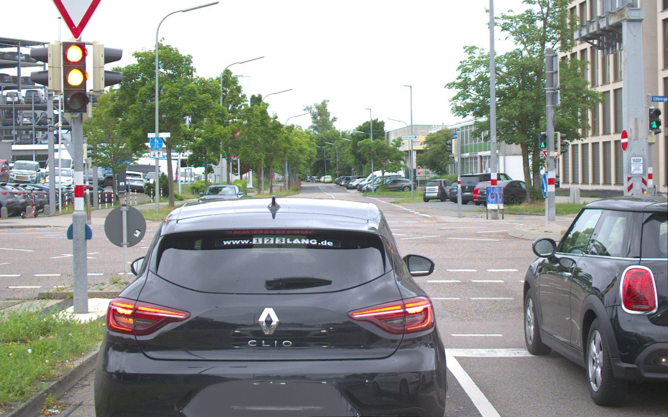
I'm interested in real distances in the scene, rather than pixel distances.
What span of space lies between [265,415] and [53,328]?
6.07 m

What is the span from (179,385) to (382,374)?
2.97 ft

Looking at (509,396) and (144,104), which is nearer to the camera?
(509,396)

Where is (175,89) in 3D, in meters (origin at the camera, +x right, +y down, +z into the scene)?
(-7.22, -5.28, 54.94)

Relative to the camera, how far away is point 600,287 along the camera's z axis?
777 centimetres

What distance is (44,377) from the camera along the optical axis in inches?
329

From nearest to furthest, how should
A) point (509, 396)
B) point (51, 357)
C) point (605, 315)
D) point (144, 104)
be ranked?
1. point (605, 315)
2. point (509, 396)
3. point (51, 357)
4. point (144, 104)

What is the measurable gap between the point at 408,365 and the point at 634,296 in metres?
2.89

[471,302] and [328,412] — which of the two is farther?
[471,302]

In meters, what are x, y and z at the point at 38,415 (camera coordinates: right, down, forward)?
(-1.85, 1.32, 7.53)

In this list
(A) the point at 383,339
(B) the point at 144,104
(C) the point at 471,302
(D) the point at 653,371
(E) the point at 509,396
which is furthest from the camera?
(B) the point at 144,104

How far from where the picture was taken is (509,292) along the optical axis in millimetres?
17147

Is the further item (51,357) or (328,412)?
(51,357)

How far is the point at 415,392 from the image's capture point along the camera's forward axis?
5.36 m

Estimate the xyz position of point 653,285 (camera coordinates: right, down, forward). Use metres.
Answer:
(2.09, 0.52, 7.74)

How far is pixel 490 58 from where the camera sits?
5672 cm

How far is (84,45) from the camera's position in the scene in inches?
617

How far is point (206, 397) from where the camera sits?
209 inches

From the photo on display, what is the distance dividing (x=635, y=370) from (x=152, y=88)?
48702mm

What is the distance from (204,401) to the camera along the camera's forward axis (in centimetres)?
539

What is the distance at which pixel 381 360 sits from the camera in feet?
17.7

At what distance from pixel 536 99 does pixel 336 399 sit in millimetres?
51551

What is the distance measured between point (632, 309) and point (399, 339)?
8.36ft
